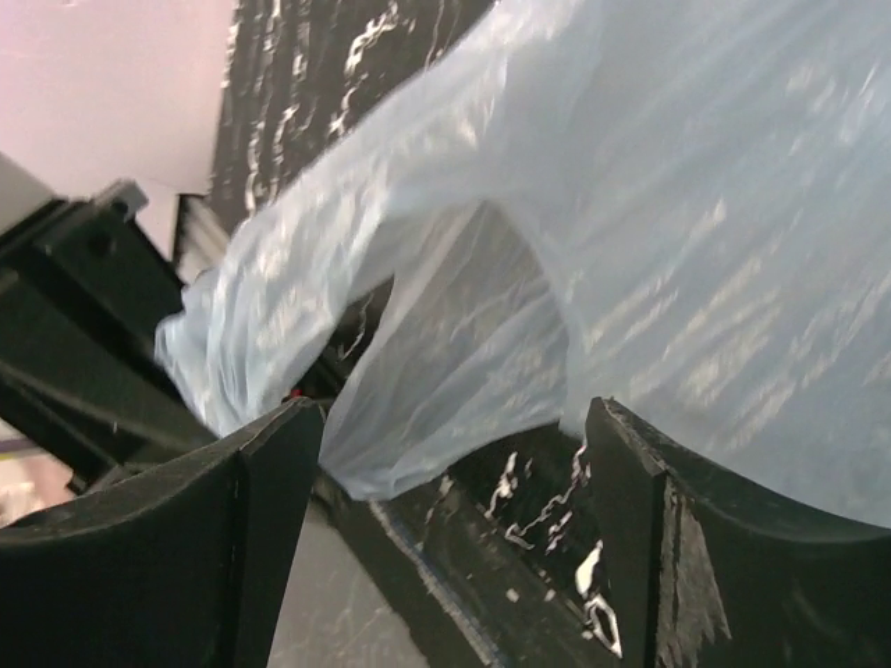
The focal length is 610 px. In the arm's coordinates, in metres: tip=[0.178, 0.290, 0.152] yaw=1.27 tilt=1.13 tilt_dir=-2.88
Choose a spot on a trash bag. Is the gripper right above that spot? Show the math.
Trash bag: at (703, 208)
Spot straight below the gripper: (687, 385)
Offset right in the image ≈ 0.007 m
Offset up in the image ≈ 0.066 m
Image right, in the arm's axes = (cos(yaw), sin(yaw)) = (cos(1.27), sin(1.27)) = (0.296, 0.955)
Image up, in the arm's axes = (-sin(yaw), cos(yaw)) = (-0.955, 0.296)
Move = offset right × image right + offset up × image up = 0.007 × (0.296, 0.955) + 0.066 × (-0.955, 0.296) = (-0.061, 0.026) m
Target = tip + move = (0.178, 0.290) + (-0.061, 0.026) = (0.117, 0.316) m
Length of the move = √((-0.061)² + 0.026²) = 0.066 m
Lined up (within 0.02 m)? 0.066 ≥ 0.02, so no
